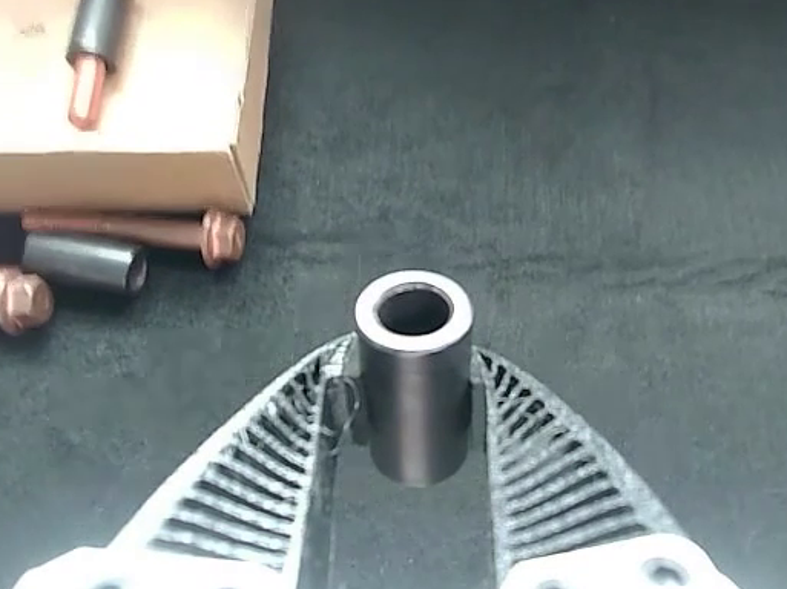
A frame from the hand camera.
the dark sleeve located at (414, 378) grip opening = 2 centimeters
